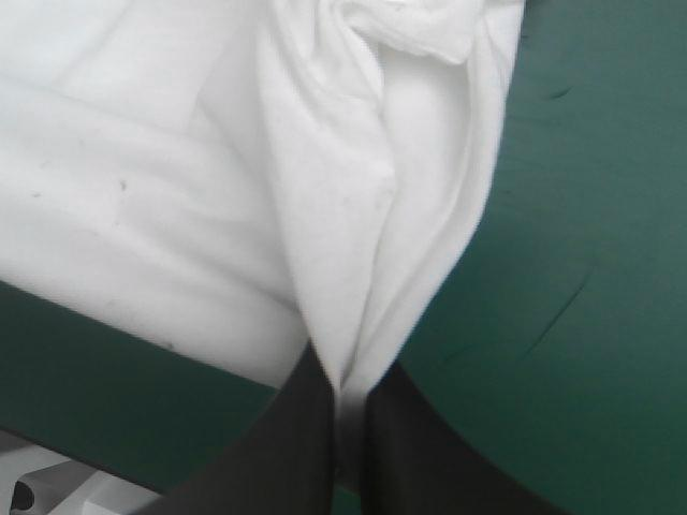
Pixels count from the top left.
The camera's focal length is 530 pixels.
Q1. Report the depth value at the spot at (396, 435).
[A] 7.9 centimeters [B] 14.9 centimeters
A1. A

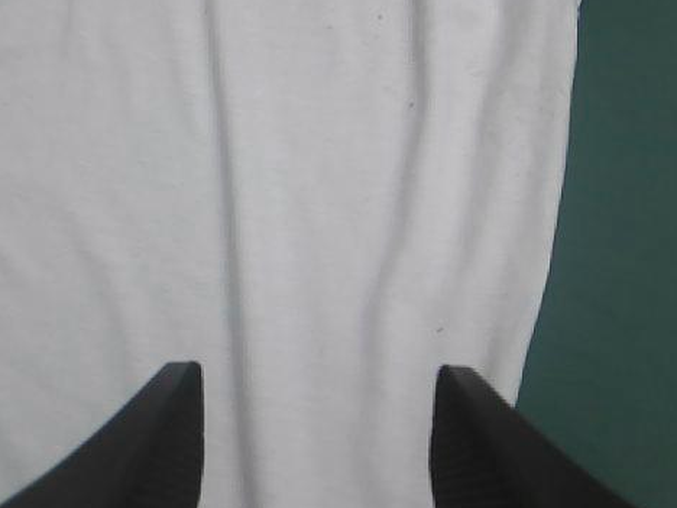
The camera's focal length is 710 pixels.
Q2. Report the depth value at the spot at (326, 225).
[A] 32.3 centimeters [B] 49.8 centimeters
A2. A

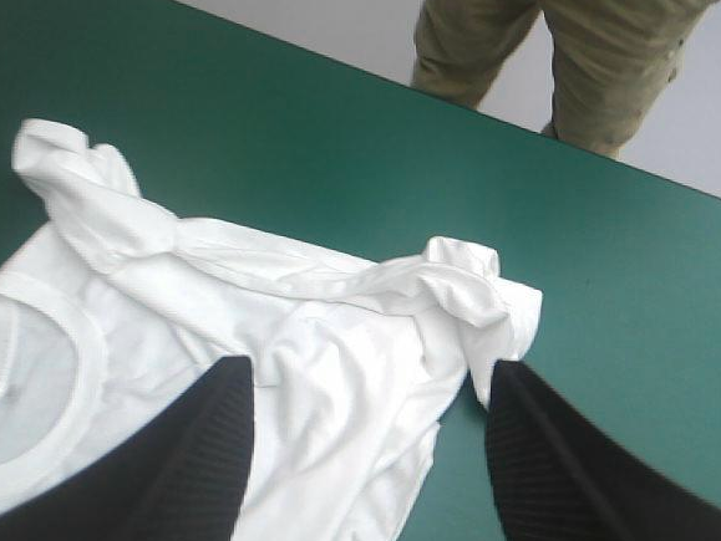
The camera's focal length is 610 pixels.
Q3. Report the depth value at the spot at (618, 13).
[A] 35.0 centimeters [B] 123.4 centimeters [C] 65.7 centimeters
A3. C

